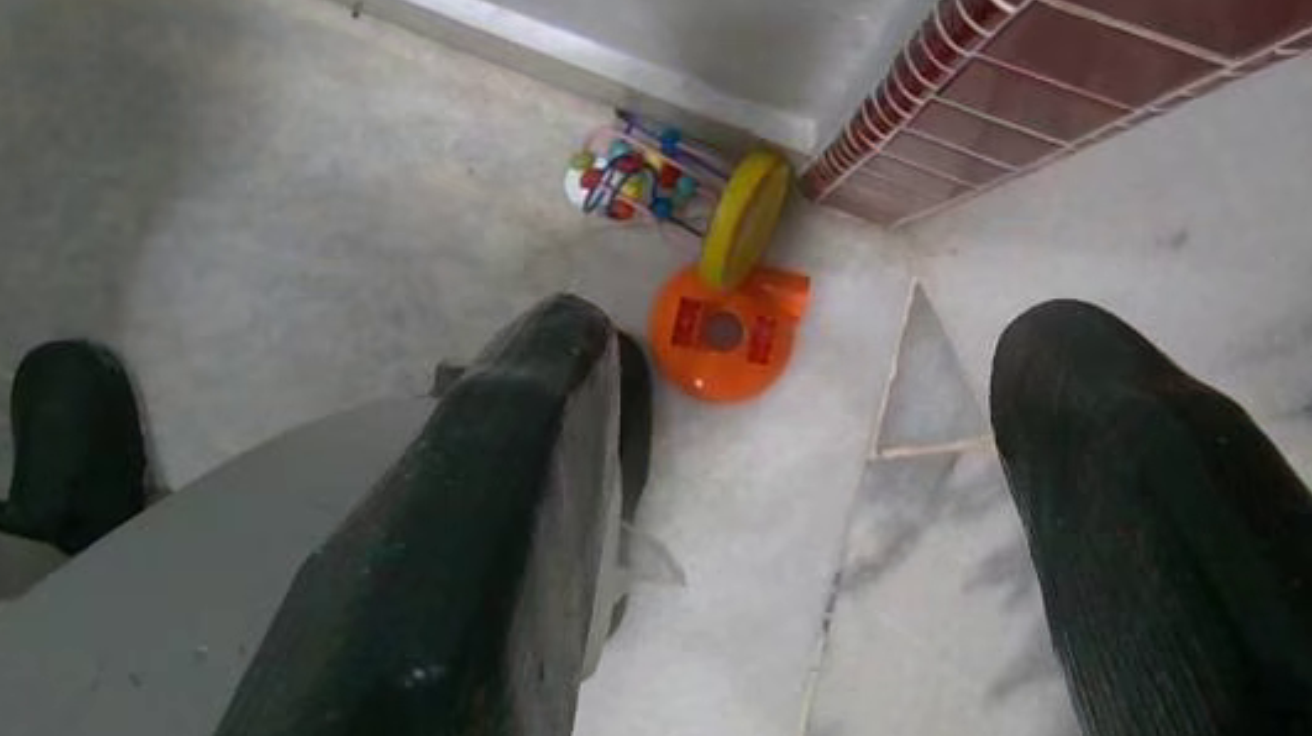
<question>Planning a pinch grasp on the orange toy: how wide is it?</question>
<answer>The orange toy: about 9.1cm.</answer>
